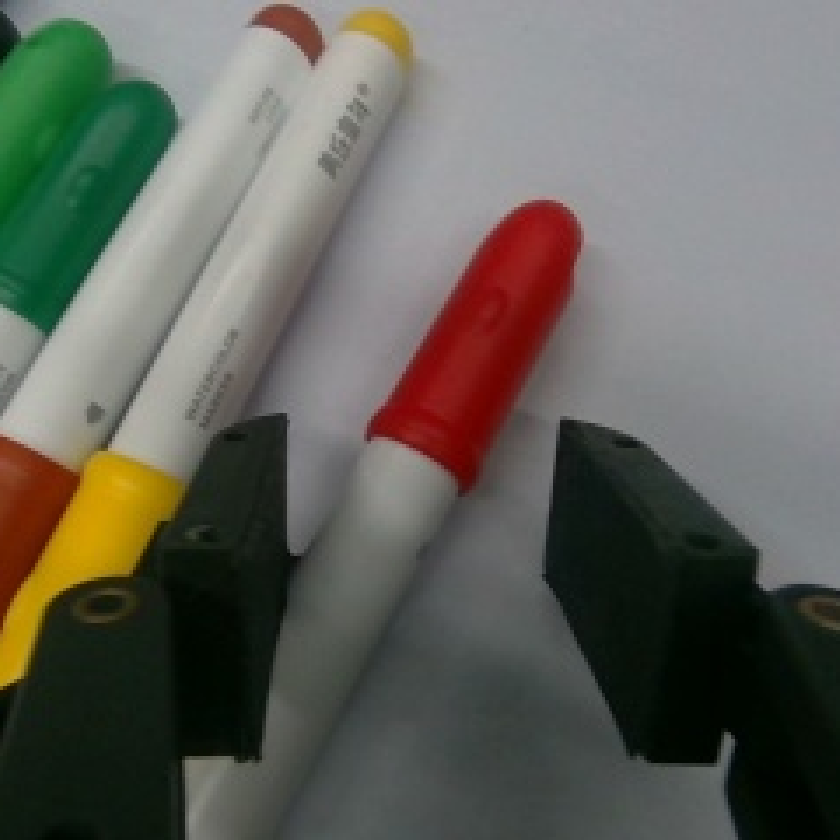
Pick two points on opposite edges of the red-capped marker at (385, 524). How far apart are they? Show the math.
Real span: about 1.3 cm
Opposite edges: (342, 502), (423, 544)
Span in pixels = sqrt((423 - 342)^2 + (544 - 502)^2) = 91 px
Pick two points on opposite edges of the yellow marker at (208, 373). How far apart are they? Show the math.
Real span: about 1.4 cm
Opposite edges: (162, 347), (247, 396)
Span in pixels = sqrt((247 - 162)^2 + (396 - 347)^2) = 98 px
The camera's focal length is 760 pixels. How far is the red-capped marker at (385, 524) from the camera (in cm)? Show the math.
Depth = focal length * real span / span in pixels = 760 * 1.3 / 91 = 10.9 cm
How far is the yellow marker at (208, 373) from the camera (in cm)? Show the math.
Depth = focal length * real span / span in pixels = 760 * 1.4 / 98 = 10.9 cm
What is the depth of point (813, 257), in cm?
12.9
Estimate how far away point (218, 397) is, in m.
0.110
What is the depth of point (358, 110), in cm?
12.8
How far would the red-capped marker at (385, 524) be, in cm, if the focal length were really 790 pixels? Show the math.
Depth = focal length * real span / span in pixels = 790 * 1.3 / 91 = 11.3 cm
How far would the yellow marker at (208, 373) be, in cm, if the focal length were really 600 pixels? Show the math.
Depth = focal length * real span / span in pixels = 600 * 1.4 / 98 = 8.6 cm
